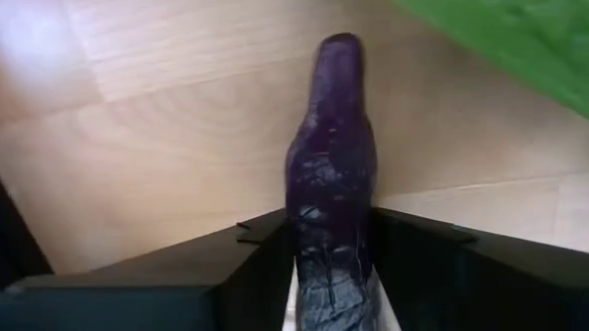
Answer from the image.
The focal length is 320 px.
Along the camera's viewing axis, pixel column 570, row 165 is 9.3 cm out.
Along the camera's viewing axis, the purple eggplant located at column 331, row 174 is 8.6 cm out.
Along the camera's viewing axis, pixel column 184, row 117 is 10.4 cm out.
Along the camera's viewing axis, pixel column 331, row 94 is 8.4 cm out.
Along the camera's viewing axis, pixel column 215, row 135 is 10.5 cm out.
